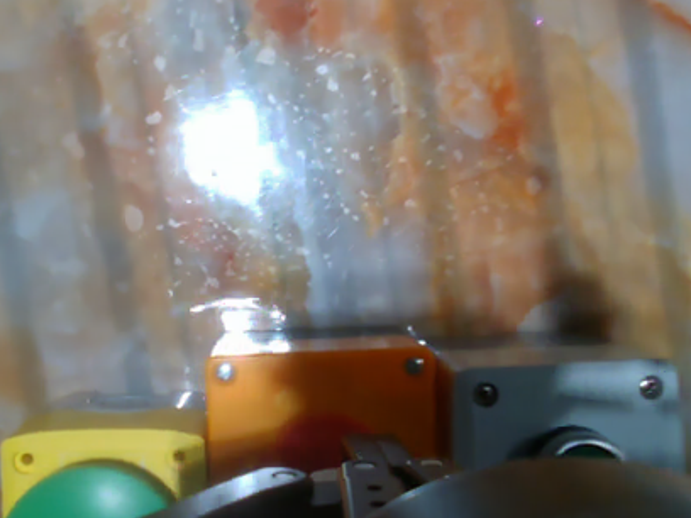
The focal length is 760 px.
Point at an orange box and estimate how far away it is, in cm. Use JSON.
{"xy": [302, 391], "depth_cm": 26.1}
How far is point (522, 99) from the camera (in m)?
0.316
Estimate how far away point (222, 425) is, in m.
0.262
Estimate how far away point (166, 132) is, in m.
0.322
